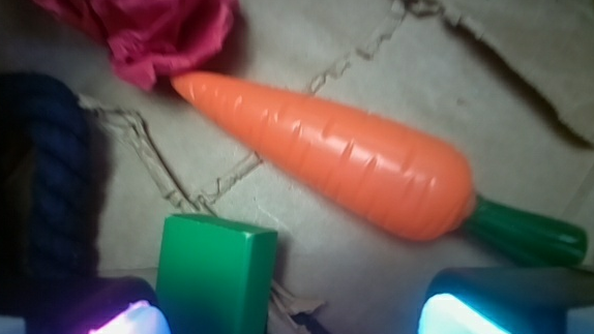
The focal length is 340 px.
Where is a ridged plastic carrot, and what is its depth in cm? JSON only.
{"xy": [398, 176], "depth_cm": 8.6}
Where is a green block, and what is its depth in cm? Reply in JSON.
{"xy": [216, 261], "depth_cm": 8.7}
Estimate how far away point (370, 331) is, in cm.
10.4
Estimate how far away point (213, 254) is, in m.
0.087
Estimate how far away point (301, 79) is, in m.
0.119
